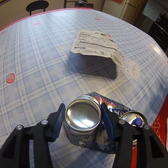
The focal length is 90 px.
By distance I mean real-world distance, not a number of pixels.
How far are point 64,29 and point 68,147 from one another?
28.2 centimetres

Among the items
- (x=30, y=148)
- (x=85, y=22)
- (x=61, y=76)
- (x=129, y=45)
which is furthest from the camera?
(x=85, y=22)

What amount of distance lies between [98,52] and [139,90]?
4.59 inches

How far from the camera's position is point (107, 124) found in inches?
3.22

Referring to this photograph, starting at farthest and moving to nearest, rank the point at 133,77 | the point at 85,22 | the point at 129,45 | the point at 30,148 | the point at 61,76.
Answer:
the point at 85,22, the point at 129,45, the point at 133,77, the point at 61,76, the point at 30,148

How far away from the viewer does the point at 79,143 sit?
96mm

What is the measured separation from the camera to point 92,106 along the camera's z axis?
0.351ft

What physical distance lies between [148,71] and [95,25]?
0.239 m

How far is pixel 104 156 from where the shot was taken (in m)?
0.093

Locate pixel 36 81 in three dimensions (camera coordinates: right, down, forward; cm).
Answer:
(-8.1, -0.3, 13.3)

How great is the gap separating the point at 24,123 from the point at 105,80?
15.4cm

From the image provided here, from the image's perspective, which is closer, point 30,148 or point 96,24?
point 30,148

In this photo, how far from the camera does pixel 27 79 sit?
0.133 meters

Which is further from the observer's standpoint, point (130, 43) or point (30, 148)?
point (130, 43)

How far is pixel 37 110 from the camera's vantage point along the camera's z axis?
113 mm

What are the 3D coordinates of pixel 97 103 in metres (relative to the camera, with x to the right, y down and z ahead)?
(0.018, 0.026, 0.112)

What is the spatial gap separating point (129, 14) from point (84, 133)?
1.892 m

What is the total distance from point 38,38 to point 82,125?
0.765 feet

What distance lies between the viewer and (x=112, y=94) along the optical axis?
145 millimetres

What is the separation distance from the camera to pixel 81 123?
0.304ft

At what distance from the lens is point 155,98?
0.157 meters

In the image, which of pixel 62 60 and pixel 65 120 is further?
pixel 62 60

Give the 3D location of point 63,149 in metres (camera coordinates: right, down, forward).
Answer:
(-0.028, 0.089, 0.093)
